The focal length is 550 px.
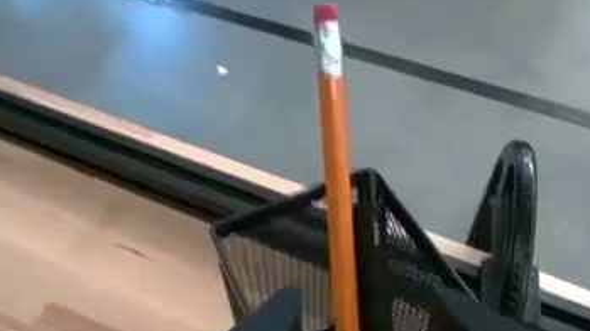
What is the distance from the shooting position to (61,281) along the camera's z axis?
26.3 centimetres

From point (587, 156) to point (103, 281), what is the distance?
5.423 ft

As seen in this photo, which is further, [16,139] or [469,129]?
[469,129]

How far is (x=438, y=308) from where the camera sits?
9.7 centimetres

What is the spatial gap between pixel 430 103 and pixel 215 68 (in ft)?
2.370

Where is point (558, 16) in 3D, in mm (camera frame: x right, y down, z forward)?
(1019, -574, 2134)

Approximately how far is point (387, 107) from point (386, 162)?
24.5 cm

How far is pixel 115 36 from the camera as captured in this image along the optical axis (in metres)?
2.040

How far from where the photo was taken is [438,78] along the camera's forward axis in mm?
1862

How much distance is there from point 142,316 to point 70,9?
215.8 centimetres

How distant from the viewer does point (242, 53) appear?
1.968 m

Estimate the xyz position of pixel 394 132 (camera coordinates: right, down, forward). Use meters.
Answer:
(0.304, -0.097, 1.678)

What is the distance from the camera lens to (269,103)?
1.779m

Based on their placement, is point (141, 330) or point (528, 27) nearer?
point (141, 330)

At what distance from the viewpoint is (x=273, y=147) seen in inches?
64.45

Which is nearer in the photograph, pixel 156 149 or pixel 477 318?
pixel 477 318

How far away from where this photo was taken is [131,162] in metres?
0.304
